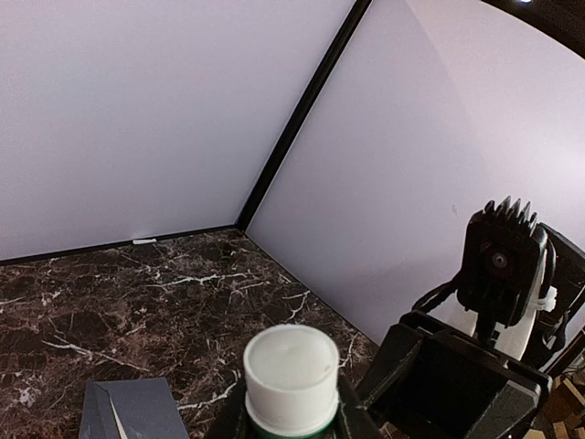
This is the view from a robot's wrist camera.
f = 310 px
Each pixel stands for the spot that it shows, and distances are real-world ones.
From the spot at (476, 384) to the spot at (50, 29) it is 57 cm.
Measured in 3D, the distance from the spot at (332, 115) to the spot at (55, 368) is 86 cm.
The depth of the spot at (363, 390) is 12 cm.
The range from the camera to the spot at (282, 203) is 96 cm.
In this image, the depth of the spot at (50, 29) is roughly 29 cm.
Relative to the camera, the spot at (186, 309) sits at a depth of 56 cm.
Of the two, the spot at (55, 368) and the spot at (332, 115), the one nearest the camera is the spot at (55, 368).
